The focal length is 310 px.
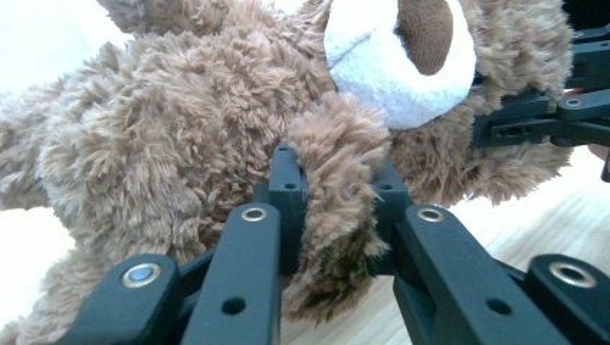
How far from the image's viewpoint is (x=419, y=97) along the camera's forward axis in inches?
4.87

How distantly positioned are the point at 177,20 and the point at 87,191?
72 mm

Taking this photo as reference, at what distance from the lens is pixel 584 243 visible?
231mm

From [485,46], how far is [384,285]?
6.30 inches

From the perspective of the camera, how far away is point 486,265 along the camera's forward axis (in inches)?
2.29

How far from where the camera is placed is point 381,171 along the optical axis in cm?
9.2

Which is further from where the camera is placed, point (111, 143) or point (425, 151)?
point (425, 151)

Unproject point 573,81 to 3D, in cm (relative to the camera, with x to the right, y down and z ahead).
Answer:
(13.7, -4.6, 15.7)

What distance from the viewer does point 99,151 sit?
0.315 feet

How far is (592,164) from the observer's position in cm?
28.1

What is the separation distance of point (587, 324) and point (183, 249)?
0.325ft

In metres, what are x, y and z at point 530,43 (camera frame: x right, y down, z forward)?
(0.098, -0.055, 0.133)

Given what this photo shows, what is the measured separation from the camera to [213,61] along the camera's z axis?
107 mm

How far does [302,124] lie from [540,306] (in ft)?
0.244

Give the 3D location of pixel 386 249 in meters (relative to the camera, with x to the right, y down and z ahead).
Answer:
(0.022, 0.021, 0.082)

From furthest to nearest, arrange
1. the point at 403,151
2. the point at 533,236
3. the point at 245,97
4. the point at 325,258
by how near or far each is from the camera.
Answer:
1. the point at 533,236
2. the point at 403,151
3. the point at 245,97
4. the point at 325,258

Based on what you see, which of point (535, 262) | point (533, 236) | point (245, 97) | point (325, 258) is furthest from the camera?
point (533, 236)

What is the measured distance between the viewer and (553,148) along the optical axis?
0.160m

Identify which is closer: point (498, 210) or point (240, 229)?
point (240, 229)

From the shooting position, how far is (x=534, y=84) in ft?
0.460

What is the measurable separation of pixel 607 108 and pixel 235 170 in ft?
0.524

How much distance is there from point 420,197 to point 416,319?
10.6cm

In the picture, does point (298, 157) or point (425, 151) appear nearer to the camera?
point (298, 157)
